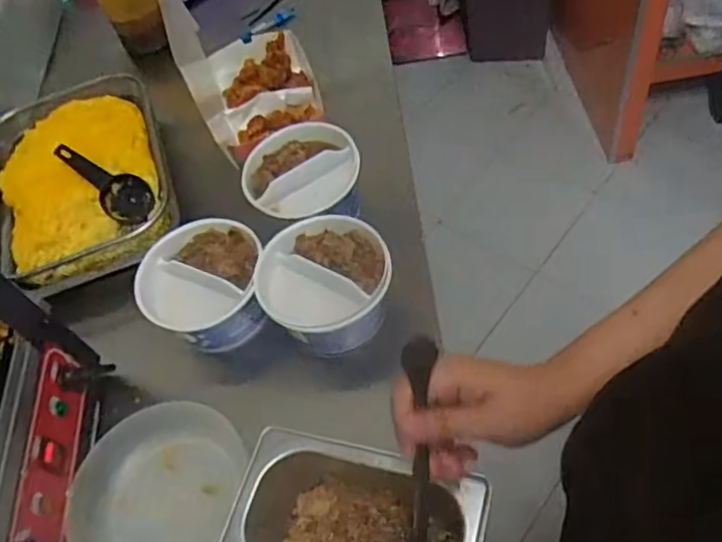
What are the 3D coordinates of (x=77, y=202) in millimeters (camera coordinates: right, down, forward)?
(-338, -82, 779)

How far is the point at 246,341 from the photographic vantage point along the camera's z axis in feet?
2.180

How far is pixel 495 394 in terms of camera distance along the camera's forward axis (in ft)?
1.276

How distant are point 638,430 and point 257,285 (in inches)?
14.80

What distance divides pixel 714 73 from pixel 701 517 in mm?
1736

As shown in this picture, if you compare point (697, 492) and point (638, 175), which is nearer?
point (697, 492)

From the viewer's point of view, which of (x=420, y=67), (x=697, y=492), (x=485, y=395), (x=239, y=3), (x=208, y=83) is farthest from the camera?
(x=420, y=67)

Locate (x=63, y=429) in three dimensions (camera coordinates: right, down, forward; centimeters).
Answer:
(-25.6, 13.6, 56.2)

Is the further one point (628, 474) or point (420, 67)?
point (420, 67)

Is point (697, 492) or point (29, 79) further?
point (29, 79)

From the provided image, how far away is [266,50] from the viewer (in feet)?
2.748

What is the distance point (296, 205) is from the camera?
685 millimetres

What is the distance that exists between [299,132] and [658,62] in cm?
134.7

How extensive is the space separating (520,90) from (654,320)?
1.593m

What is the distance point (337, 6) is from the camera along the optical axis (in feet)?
3.465

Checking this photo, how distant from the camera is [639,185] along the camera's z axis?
5.879ft

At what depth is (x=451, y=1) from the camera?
193.7 centimetres

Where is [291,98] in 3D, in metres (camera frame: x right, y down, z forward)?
(-0.087, -0.215, 0.803)

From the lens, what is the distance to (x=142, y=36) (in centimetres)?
96.4

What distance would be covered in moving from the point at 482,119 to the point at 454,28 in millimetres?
438

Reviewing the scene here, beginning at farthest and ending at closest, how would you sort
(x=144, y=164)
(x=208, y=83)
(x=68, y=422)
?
(x=208, y=83)
(x=144, y=164)
(x=68, y=422)

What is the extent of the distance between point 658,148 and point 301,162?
1428 millimetres

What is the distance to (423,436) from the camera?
38.5cm
